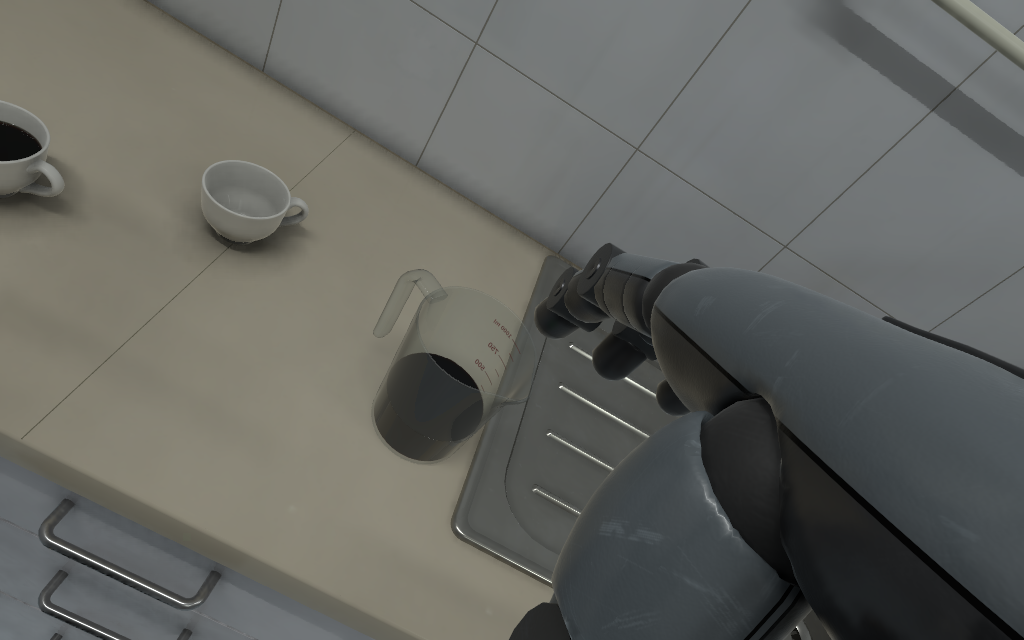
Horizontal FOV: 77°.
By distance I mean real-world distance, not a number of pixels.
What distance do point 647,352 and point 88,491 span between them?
49.2 cm

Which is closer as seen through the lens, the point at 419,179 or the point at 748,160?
the point at 748,160

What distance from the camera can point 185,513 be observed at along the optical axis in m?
0.504

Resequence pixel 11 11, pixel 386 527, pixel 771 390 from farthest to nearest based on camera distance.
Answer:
pixel 11 11 > pixel 386 527 > pixel 771 390

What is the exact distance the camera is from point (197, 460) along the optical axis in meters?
0.534

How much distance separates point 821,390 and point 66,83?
34.94 inches

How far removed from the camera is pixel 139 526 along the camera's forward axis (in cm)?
55.9

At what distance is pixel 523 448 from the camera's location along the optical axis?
0.712m

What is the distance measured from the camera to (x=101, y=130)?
0.707 metres

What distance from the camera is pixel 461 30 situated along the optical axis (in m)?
0.816

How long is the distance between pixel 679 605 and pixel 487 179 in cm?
89.2

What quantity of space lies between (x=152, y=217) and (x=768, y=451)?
723 mm

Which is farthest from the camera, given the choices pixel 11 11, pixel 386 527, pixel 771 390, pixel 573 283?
pixel 11 11

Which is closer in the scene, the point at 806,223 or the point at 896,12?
the point at 896,12

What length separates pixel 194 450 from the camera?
538 mm

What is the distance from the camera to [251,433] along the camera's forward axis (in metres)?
0.571

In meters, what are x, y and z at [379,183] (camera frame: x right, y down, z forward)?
(-0.183, -0.188, 0.886)

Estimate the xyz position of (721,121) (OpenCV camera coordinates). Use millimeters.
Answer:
(264, -250, 811)

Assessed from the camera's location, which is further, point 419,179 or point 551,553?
point 419,179

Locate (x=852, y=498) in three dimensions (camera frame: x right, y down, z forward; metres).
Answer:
(0.034, 0.018, 0.065)

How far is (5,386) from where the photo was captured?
1.636 ft

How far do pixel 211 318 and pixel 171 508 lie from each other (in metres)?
0.195

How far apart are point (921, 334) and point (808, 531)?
3.9 cm
